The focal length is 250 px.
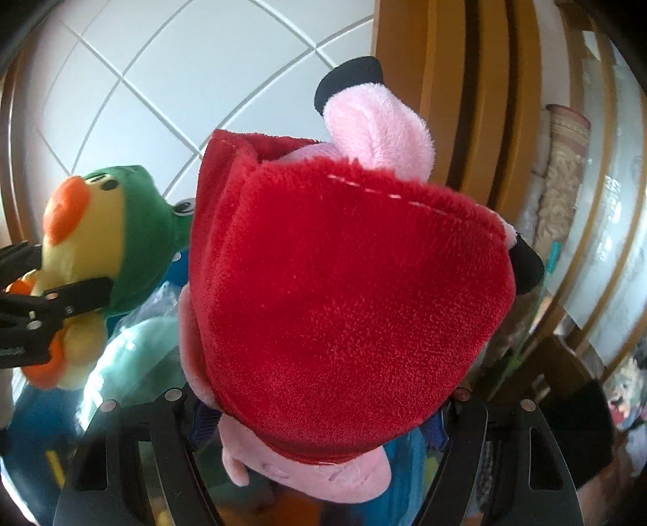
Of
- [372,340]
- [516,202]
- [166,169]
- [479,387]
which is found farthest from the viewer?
[479,387]

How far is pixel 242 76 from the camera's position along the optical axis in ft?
1.53

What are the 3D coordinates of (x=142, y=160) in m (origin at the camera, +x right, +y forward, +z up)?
(-0.529, 0.553, 0.349)

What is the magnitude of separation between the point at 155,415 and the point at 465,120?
0.68 meters

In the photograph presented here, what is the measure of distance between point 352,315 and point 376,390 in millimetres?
24

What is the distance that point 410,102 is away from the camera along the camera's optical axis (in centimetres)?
42.8

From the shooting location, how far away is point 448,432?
6.1 centimetres

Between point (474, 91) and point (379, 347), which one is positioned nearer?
point (379, 347)

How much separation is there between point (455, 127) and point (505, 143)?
7.43 inches

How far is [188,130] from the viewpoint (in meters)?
0.53

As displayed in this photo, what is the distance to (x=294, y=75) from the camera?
475 millimetres

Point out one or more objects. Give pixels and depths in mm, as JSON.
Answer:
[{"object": "pink pig plush", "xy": [343, 291], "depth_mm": 55}]

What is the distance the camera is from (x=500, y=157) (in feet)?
1.55

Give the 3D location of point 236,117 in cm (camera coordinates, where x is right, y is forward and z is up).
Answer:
(-21.4, 52.8, 41.0)

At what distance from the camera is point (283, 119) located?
1.777 ft

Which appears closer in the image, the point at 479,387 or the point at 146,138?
the point at 146,138

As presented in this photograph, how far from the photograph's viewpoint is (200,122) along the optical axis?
52.3 centimetres

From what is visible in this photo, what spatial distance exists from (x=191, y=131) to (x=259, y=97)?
0.21 metres
